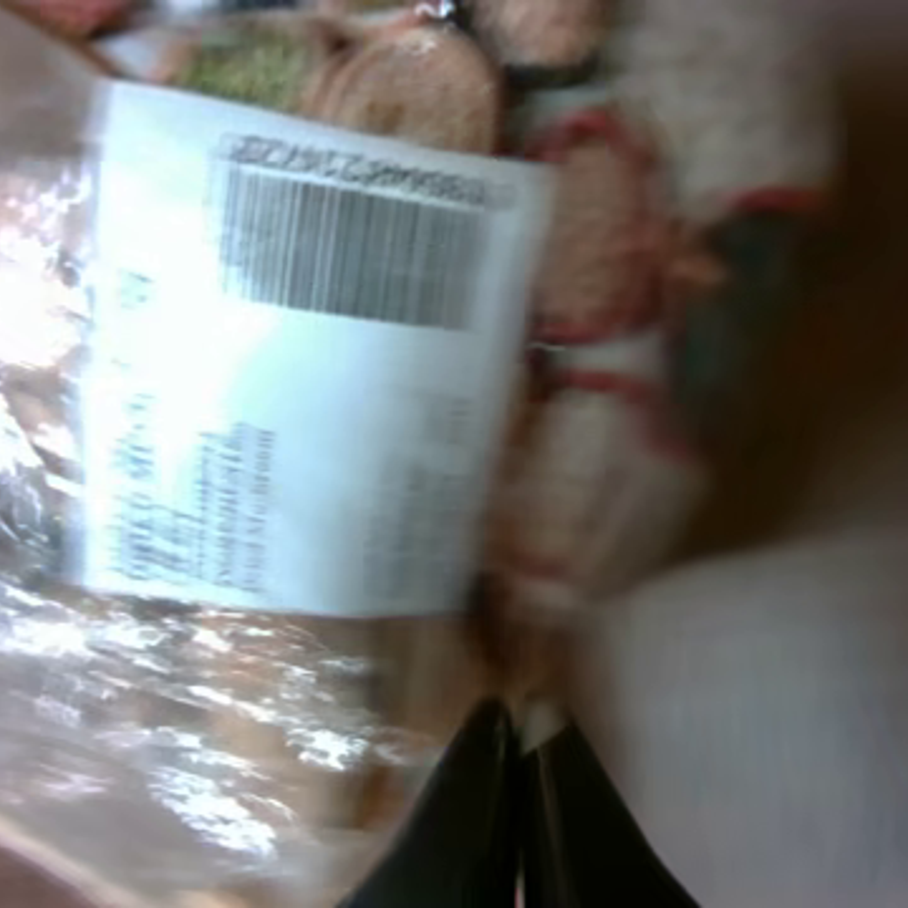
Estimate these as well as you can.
The camera sees the barcode at pixel (336, 250) at a depth of 8.3cm.
The true width of the barcode at pixel (336, 250) is 1.3cm.
Measured along its longest side, the barcode at pixel (336, 250) is about 2.6cm.
